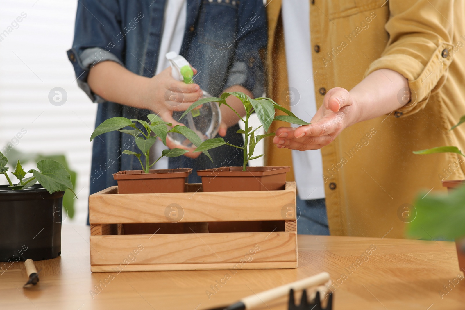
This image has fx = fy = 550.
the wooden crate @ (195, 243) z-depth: 25 inches
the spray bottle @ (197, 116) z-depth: 37 inches
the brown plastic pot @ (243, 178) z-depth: 26 inches
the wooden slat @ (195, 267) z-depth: 25 inches
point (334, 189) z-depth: 39 inches
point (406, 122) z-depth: 38 inches
